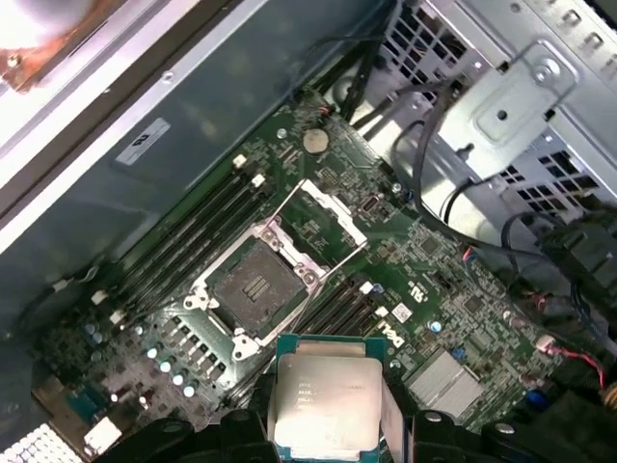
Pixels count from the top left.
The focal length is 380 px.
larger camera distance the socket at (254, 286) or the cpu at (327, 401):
socket
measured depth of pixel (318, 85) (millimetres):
322
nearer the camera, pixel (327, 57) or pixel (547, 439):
pixel (547, 439)
